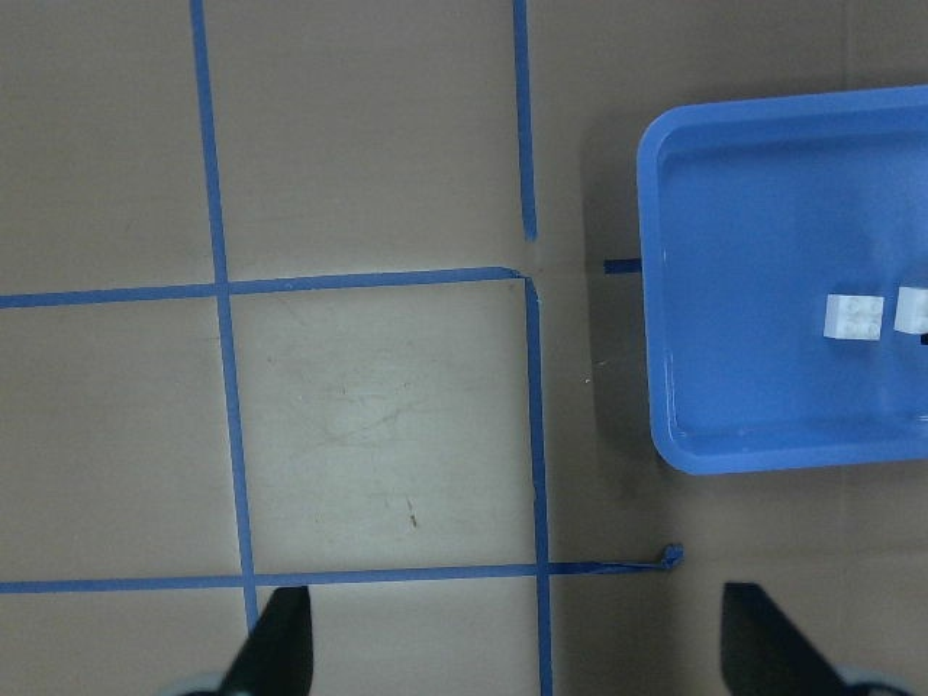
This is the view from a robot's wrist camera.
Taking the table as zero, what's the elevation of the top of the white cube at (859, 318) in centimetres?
2.2 cm.
